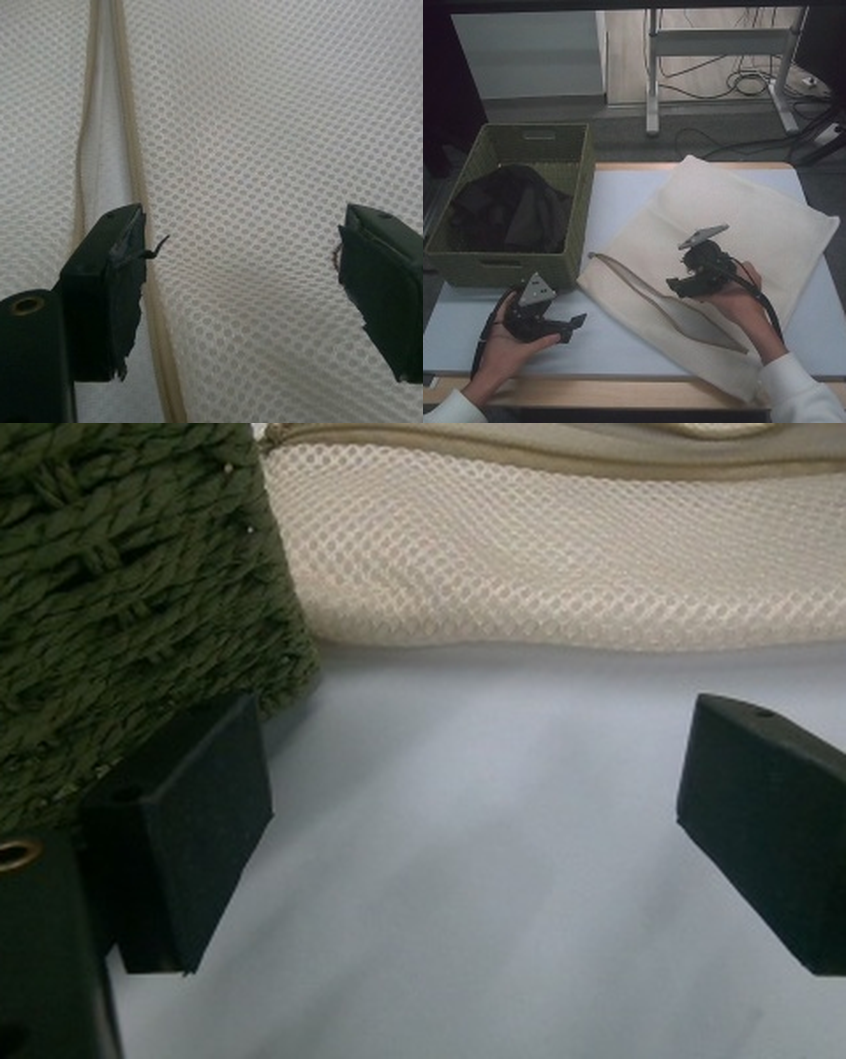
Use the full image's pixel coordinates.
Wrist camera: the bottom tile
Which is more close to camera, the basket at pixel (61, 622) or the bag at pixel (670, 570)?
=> the basket
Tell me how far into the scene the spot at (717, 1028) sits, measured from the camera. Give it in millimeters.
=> 111 millimeters
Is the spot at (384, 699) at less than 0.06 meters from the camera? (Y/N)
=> N
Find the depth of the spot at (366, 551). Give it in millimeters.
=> 148 millimeters
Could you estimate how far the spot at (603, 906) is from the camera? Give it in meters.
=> 0.123 meters
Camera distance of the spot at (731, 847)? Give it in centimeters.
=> 9.1 centimeters
